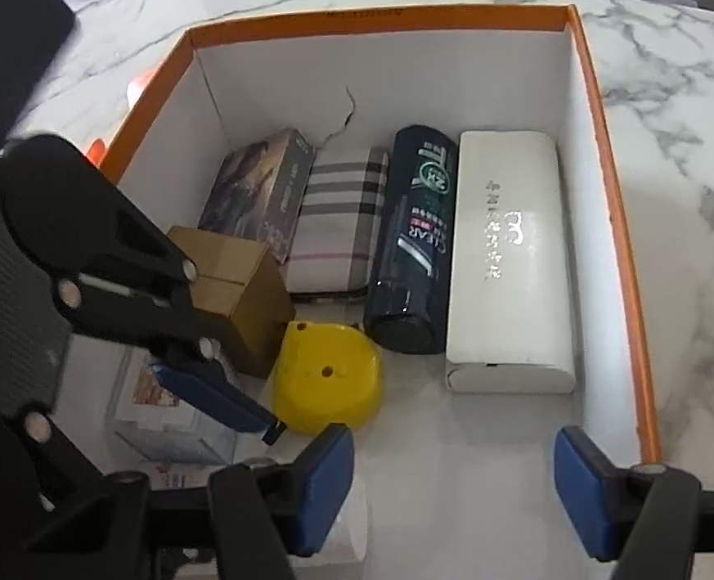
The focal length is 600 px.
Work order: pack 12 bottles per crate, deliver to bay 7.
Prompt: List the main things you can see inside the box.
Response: The box holds a dark CLEAR bottle, a long white case, a plaid item, a small brown carton, a dark printed box, a rounded yellow object, a pale translucent container and a white item partly hidden by the gripper.

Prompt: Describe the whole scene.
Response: A white-lined open box with an orange rim sits on a marble-patterned surface and holds a mix of small packages and personal items. Black gripper parts with blue pads reach in from the left and bottom of the view. Much of the box floor at the lower right is empty.

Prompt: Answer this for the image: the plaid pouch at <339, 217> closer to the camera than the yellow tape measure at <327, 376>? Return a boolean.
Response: False

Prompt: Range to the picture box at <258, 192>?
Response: About 33.5 cm.

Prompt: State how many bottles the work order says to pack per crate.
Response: The work order says to pack 12 bottles per crate.

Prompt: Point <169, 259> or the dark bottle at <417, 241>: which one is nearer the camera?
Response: Point <169, 259>.

